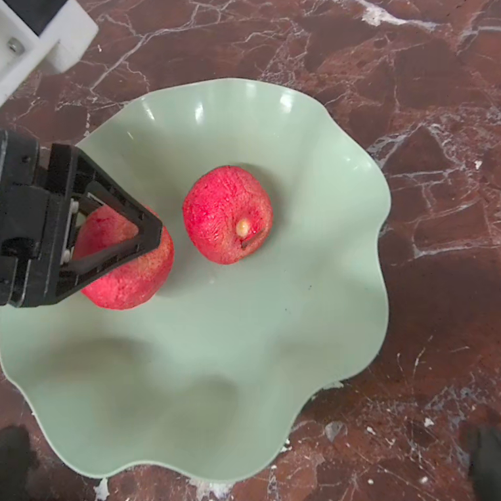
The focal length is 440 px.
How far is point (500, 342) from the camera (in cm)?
24.1
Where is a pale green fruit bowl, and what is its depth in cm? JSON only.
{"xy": [178, 383], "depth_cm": 26.1}
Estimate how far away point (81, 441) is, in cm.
21.2
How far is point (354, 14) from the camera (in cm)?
39.9
